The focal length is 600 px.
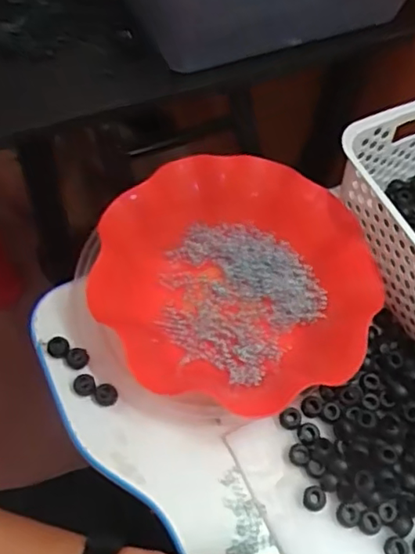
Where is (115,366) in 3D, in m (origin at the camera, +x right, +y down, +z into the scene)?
(-0.075, 0.073, 0.489)

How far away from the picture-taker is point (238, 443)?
47.2 centimetres

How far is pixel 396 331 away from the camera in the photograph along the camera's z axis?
0.524m

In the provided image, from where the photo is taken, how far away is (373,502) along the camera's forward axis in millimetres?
441

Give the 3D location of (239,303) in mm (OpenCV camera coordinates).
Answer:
(28, 24, 530)

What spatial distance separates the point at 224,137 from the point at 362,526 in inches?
19.21

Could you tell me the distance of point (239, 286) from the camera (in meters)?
0.535

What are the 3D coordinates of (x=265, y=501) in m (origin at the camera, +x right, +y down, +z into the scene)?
(0.045, 0.173, 0.454)

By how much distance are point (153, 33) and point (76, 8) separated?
0.073m

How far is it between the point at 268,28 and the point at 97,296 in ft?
1.017

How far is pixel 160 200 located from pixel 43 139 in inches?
4.59

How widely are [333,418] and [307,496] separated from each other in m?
0.065

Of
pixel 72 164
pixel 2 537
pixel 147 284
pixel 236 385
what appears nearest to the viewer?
pixel 2 537

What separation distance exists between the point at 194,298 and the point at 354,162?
180 mm

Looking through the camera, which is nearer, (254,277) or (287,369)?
(287,369)

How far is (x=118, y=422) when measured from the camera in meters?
0.481

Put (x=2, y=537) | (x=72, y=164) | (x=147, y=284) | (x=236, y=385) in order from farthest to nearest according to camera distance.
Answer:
(x=72, y=164)
(x=147, y=284)
(x=236, y=385)
(x=2, y=537)

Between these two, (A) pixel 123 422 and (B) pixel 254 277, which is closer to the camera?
(A) pixel 123 422

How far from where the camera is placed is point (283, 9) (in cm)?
54.5

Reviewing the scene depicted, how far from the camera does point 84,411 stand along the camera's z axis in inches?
18.96

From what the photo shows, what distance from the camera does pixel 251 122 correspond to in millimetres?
730

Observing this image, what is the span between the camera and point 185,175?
0.552 meters
